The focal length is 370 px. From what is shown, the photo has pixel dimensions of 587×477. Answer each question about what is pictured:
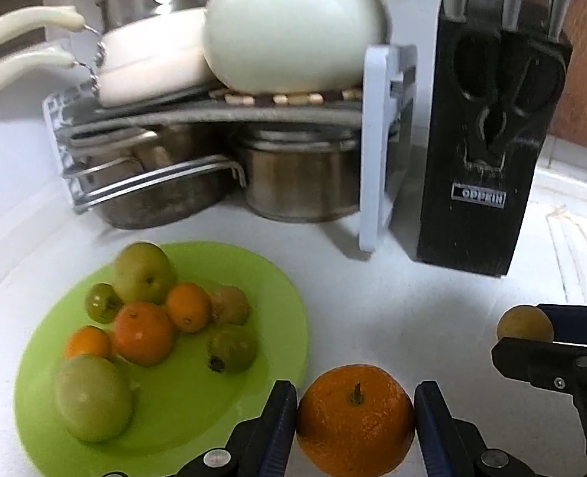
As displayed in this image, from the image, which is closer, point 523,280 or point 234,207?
point 523,280

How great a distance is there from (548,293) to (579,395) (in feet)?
0.69

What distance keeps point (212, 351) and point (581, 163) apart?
45.4 centimetres

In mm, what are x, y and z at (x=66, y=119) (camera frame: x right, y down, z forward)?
(-289, -159, 377)

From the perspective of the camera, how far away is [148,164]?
34.2cm

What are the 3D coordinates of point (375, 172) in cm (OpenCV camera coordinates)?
(5.6, -4.7, 24.7)

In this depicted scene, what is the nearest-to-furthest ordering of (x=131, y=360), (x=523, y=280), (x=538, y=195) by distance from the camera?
(x=131, y=360)
(x=523, y=280)
(x=538, y=195)

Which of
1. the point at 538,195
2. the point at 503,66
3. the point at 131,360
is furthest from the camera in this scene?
the point at 538,195

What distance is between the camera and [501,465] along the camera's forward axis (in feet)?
0.20

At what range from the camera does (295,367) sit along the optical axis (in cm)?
19.6

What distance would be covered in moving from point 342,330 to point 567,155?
0.36 metres

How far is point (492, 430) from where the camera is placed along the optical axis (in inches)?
6.34

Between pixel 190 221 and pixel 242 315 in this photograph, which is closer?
pixel 242 315

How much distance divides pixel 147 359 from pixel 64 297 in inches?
4.82

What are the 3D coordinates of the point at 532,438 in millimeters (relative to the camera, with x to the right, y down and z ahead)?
(134, 111, 150)

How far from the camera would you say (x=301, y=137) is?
0.31 meters

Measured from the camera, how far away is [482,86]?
199 mm

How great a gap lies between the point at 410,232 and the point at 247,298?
0.18 meters

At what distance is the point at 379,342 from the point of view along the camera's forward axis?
22.9cm

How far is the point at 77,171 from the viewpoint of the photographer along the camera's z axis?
1.065 ft

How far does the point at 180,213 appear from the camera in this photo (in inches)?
15.32

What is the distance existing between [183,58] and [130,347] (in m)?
0.27

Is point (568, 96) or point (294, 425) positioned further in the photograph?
point (568, 96)
